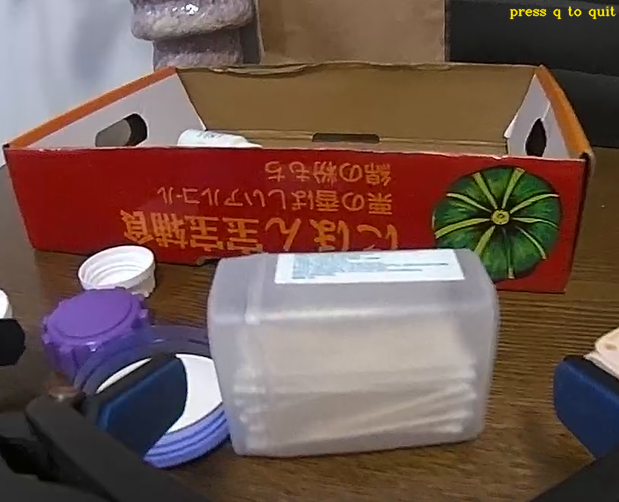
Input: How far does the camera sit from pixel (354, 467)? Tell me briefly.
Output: Around 18.2 cm.
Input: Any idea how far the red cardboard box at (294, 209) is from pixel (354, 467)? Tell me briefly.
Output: Around 13.2 cm, point to point.
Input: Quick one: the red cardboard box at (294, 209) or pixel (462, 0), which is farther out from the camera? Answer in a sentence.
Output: Pixel (462, 0) is further away.
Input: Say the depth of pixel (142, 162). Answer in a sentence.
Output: I'd estimate 28.2 cm.
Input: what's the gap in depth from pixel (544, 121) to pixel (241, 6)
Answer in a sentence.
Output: It's 21.8 cm farther away.
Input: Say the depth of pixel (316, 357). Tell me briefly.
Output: Looks like 16.4 cm.
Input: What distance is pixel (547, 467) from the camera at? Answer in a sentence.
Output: That's 16.9 cm.
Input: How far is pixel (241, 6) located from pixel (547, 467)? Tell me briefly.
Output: Around 52.4 cm, point to point.
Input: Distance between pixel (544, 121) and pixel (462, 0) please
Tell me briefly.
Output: approx 17.1 cm
